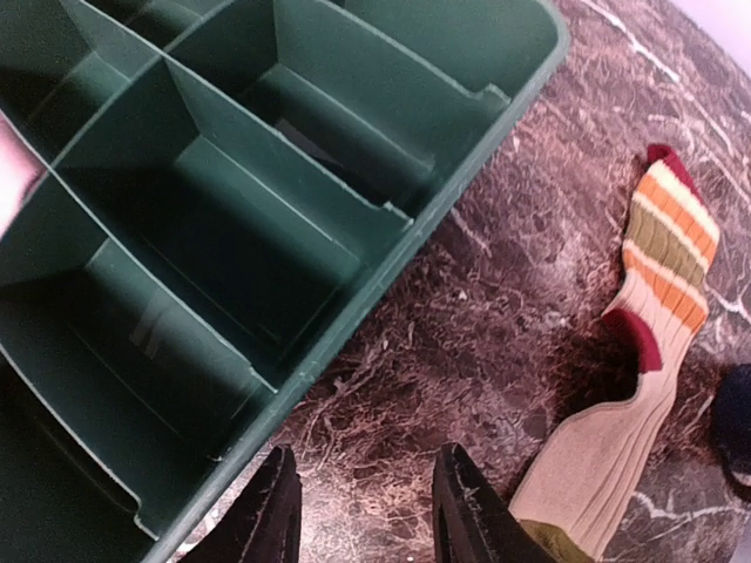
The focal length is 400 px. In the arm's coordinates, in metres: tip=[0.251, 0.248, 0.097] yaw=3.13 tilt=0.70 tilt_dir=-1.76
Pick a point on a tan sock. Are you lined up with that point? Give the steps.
Tan sock: at (569, 503)
Spot straight below the gripper: (340, 439)
Offset right in the image ≈ 0.127 m
Offset up in the image ≈ -0.051 m
Image right, in the arm's axes = (cos(yaw), sin(yaw)) = (cos(3.13), sin(3.13)) = (-1.000, 0.012)
Image up, in the arm's axes = (-sin(yaw), cos(yaw)) = (-0.012, -1.000)
Move = offset right × image right + offset up × image up = 0.127 × (-1.000, 0.012) + (-0.051) × (-0.012, -1.000) = (-0.126, 0.053) m
New position = tip + move = (0.251, 0.248) + (-0.126, 0.053) = (0.125, 0.301) m
Length of the move = √((-0.126)² + 0.053²) = 0.137 m
Lined up (within 0.02 m)? 0.137 ≥ 0.02, so no
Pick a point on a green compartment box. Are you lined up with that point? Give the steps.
Green compartment box: at (149, 217)
Spot straight below the gripper: (340, 439)
Offset right in the image ≈ -0.095 m
Offset up in the image ≈ 0.100 m
Image right, in the arm's axes = (cos(yaw), sin(yaw)) = (cos(3.13), sin(3.13)) = (-1.000, 0.012)
Image up, in the arm's axes = (-sin(yaw), cos(yaw)) = (-0.012, -1.000)
Move = offset right × image right + offset up × image up = -0.095 × (-1.000, 0.012) + 0.100 × (-0.012, -1.000) = (0.094, -0.101) m
New position = tip + move = (0.251, 0.248) + (0.094, -0.101) = (0.345, 0.147) m
Length of the move = √(0.094² + (-0.101)²) = 0.138 m
Lined up (within 0.02 m)? 0.138 ≥ 0.02, so no
